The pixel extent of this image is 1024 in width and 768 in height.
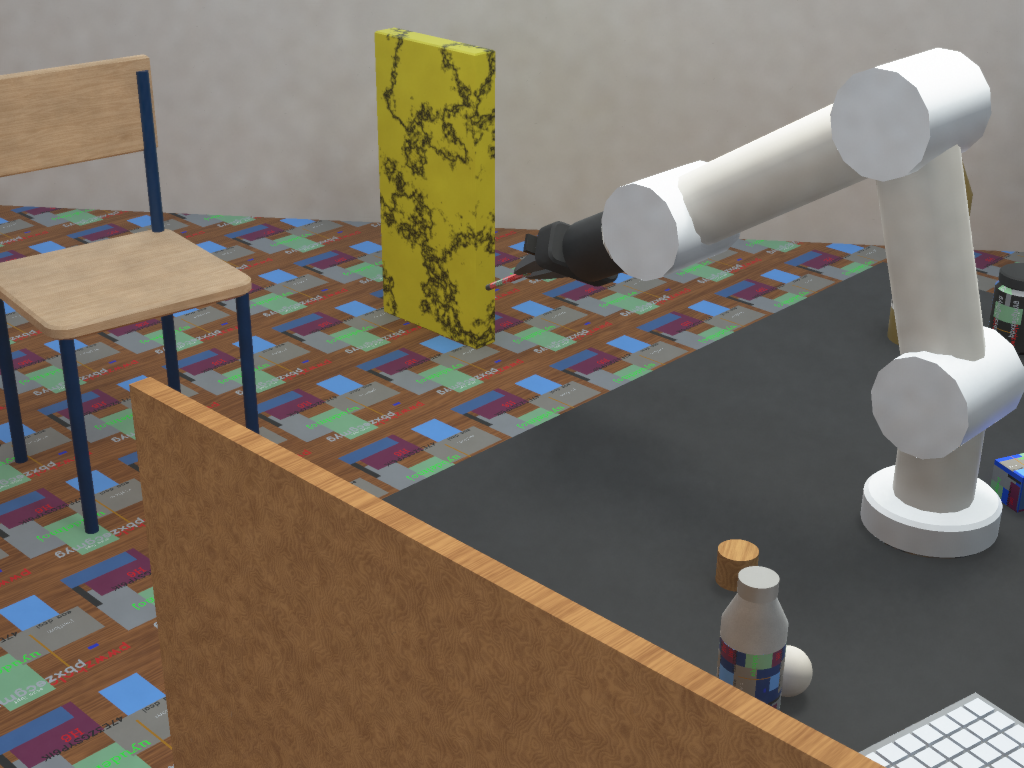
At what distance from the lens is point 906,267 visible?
1277 mm

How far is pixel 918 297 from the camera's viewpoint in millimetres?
1279

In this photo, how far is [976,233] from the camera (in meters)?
4.514

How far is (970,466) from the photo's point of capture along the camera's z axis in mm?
1329

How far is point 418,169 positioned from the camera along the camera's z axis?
376.8cm

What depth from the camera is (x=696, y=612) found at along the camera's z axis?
49.49 inches

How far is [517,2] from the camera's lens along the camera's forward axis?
4380 millimetres

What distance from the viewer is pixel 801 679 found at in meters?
1.132

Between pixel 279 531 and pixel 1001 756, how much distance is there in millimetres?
553

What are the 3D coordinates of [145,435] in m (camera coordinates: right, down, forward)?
(-0.298, 0.042, 1.192)

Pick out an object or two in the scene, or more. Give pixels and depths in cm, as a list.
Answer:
- cylinder (734, 561): 127.4 cm

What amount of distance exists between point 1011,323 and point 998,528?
445 mm

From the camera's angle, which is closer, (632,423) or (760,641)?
(760,641)

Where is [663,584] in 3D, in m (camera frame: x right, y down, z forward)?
(0.134, 0.177, 1.296)

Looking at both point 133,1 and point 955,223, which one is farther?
point 133,1

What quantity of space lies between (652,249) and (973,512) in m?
0.384

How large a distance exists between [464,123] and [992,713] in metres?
2.680

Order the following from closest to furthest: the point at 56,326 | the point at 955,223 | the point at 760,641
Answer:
the point at 760,641 → the point at 955,223 → the point at 56,326
